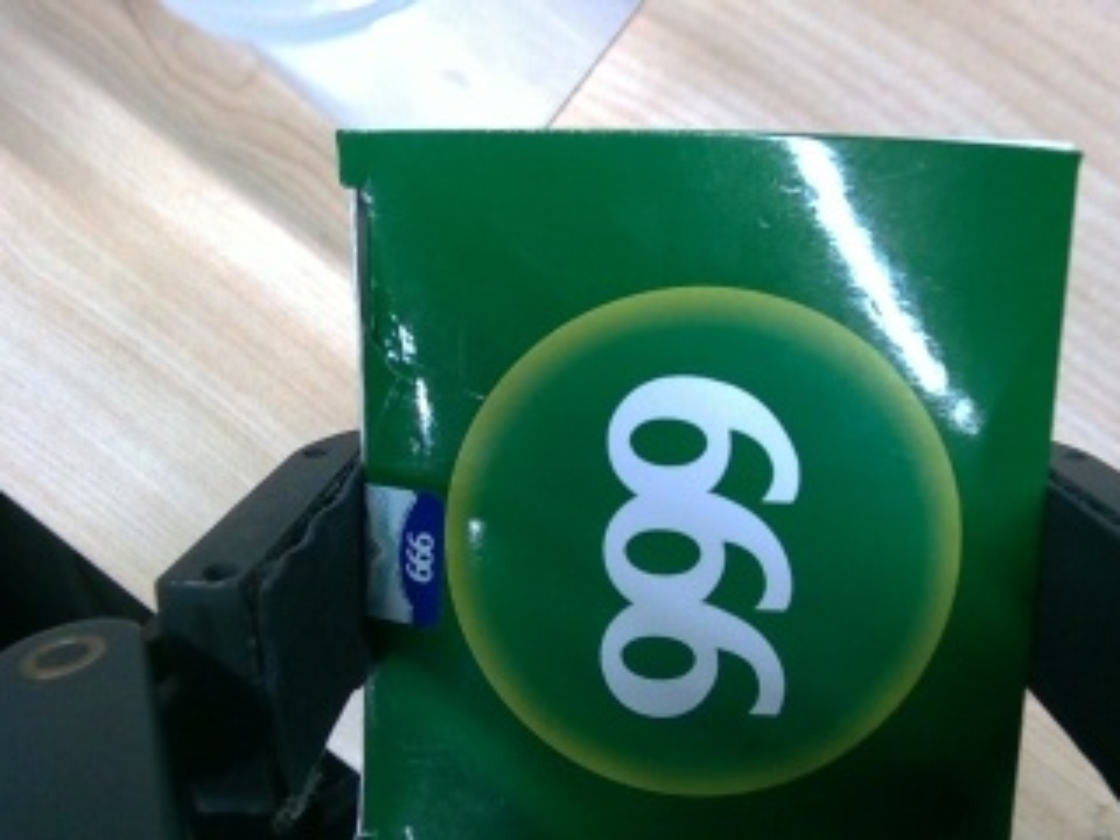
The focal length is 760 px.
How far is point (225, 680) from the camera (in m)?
0.064
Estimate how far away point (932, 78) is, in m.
0.196
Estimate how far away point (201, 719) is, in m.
0.065
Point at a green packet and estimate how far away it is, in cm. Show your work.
Location: (712, 330)
Opposite edges: (372, 486), (1041, 486)
Apparent span = 1041 - 372 = 669 px
Physical span ≈ 7.0 cm
Depth = focal length · physical span / apparent span = 760 · 7.0 / 669 = 8.0 cm
